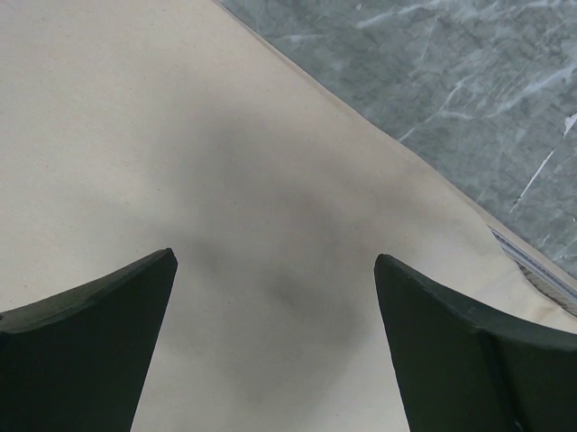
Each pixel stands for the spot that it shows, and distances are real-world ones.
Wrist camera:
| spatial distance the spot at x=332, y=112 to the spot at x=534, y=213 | 21.4 cm |
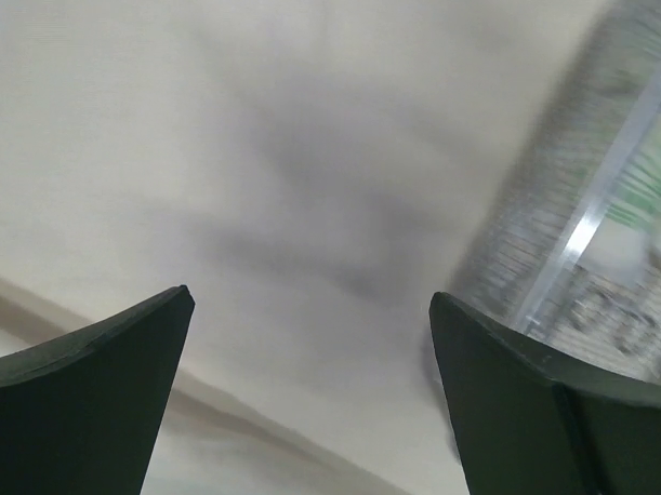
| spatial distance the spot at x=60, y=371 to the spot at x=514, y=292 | 23.8 cm |
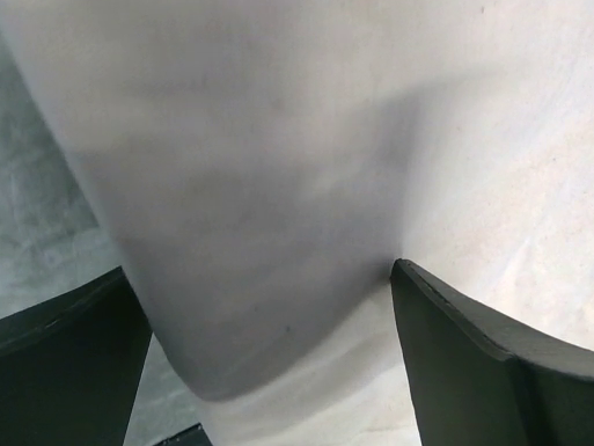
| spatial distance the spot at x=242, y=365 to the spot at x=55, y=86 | 10.3 cm |
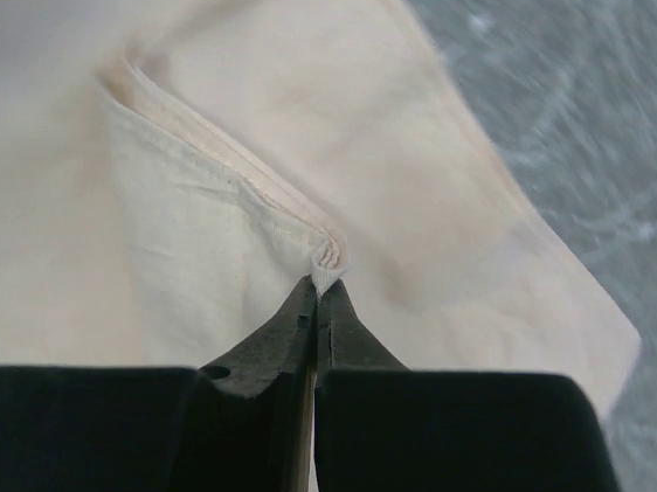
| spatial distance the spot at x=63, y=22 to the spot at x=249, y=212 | 12.9 cm |
